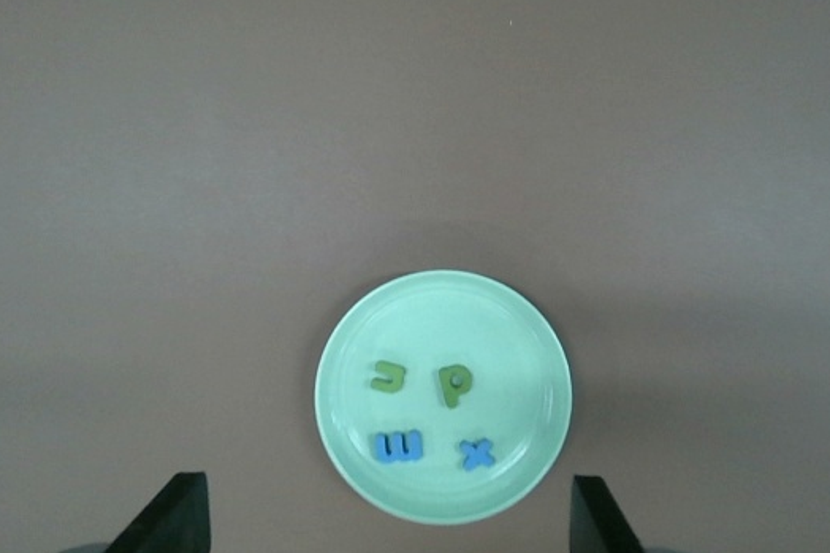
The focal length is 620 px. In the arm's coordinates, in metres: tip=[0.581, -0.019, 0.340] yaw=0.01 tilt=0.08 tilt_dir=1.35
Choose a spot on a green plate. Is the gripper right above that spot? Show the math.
Green plate: at (442, 401)
Going straight down, the gripper lands at: (408, 351)
Gap right in the image ≈ 0.027 m
Gap up in the image ≈ -0.042 m
Image right, in the arm's axes = (cos(yaw), sin(yaw)) = (cos(0.01), sin(0.01)) = (1.000, 0.010)
Image up, in the arm's axes = (-sin(yaw), cos(yaw)) = (-0.010, 1.000)
Move = gap right × image right + gap up × image up = 0.027 × (1.000, 0.010) + (-0.042) × (-0.010, 1.000) = (0.027, -0.042) m
Target = tip + move = (0.581, -0.019) + (0.027, -0.042) = (0.608, -0.061) m
Distance to move = √(0.027² + (-0.042)²) = 0.050 m
Lined up (within 0.02 m)? 0.050 ≥ 0.02, so no
